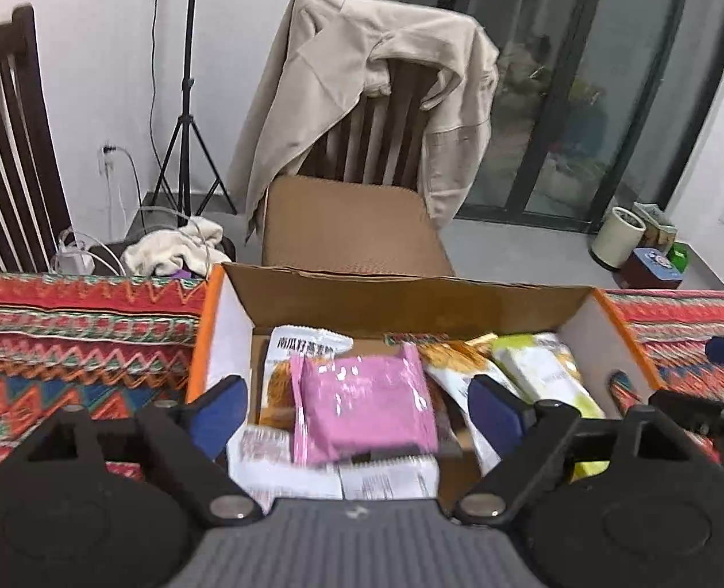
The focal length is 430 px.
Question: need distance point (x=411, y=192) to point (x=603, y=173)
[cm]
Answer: 161.4

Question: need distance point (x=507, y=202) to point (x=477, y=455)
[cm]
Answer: 196.9

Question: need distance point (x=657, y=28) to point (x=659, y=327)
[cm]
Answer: 200.1

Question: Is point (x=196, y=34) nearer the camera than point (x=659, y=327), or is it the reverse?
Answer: point (x=659, y=327)

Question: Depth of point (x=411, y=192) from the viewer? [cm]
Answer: 102.6

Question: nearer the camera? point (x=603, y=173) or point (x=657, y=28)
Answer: point (x=657, y=28)

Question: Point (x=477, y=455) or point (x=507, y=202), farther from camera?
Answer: point (x=507, y=202)

